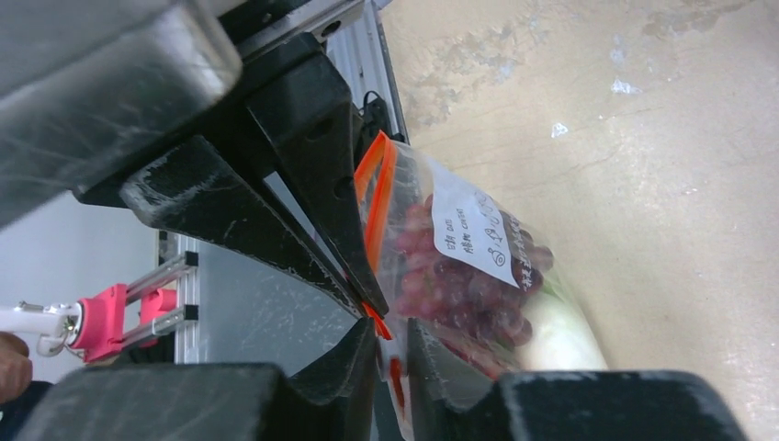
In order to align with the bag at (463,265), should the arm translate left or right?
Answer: right
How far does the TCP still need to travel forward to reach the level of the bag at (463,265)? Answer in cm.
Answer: 7.6
